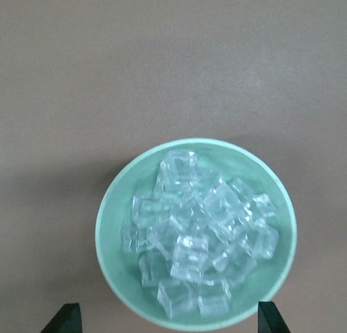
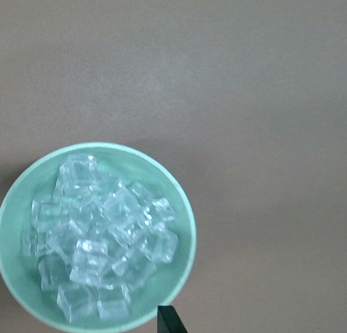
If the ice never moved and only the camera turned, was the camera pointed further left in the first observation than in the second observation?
Yes.
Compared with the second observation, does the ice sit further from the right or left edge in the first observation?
Left.
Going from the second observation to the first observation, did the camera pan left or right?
Left.
